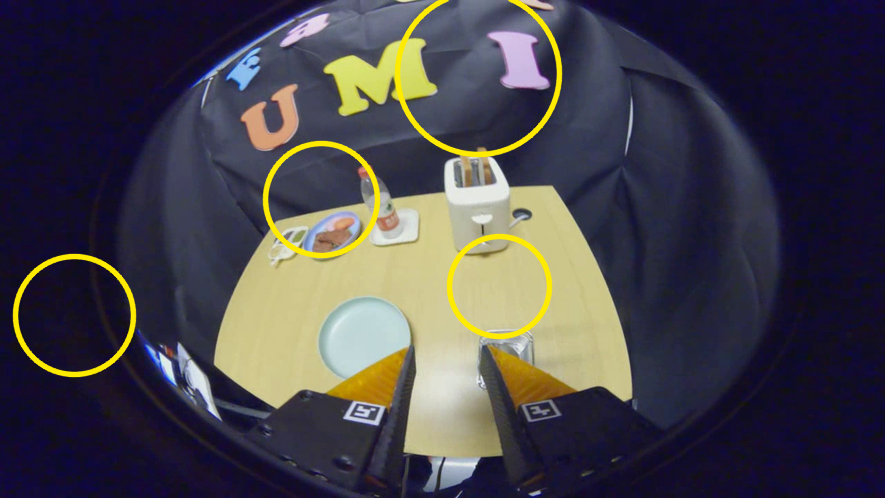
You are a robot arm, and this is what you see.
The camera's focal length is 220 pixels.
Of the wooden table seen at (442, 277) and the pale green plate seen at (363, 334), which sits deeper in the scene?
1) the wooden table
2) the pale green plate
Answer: 1)
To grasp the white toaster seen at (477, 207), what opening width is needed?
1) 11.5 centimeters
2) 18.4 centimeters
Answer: 1)
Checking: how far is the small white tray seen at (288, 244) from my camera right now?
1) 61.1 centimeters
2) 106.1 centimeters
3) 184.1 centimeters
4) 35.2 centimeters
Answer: 1)
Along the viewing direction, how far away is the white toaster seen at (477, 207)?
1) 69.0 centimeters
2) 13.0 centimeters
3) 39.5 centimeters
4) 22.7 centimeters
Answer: 3)
